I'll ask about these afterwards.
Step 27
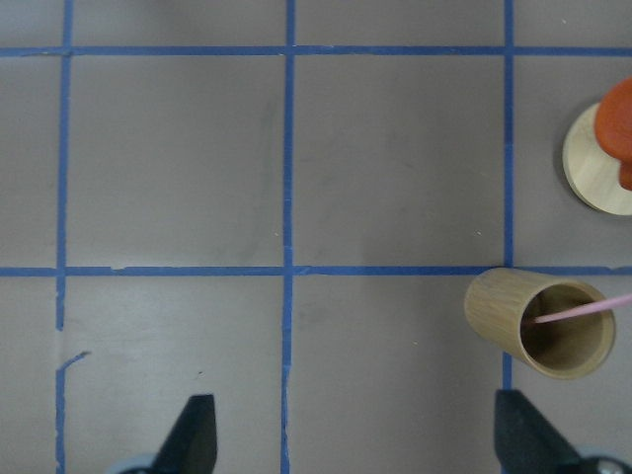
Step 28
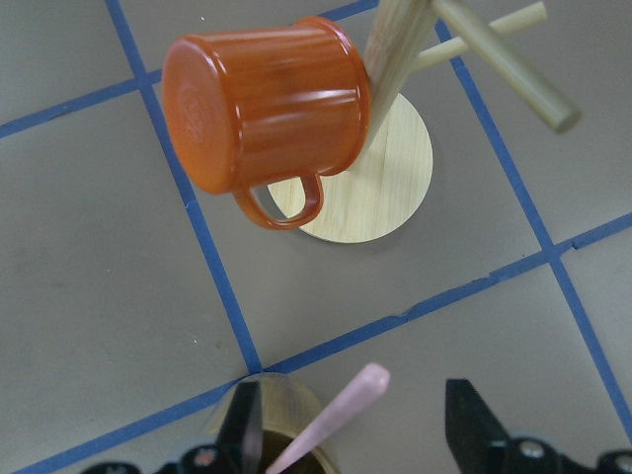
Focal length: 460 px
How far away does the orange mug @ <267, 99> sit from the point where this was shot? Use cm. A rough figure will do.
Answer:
around 18cm
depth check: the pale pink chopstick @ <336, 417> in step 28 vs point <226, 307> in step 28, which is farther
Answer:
point <226, 307> in step 28
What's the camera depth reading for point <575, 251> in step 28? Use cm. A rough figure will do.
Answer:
around 35cm
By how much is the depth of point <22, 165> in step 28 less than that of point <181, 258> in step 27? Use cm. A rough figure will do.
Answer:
16cm
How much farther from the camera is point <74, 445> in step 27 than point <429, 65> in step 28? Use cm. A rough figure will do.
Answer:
29cm
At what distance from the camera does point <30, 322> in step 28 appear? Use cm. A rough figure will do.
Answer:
around 33cm
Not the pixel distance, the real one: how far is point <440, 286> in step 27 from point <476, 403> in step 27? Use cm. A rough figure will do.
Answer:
around 13cm
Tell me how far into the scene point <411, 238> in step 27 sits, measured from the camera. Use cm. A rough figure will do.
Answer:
around 50cm
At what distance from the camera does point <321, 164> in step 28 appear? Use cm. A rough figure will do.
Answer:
around 21cm
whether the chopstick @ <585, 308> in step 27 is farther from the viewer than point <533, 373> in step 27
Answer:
nope
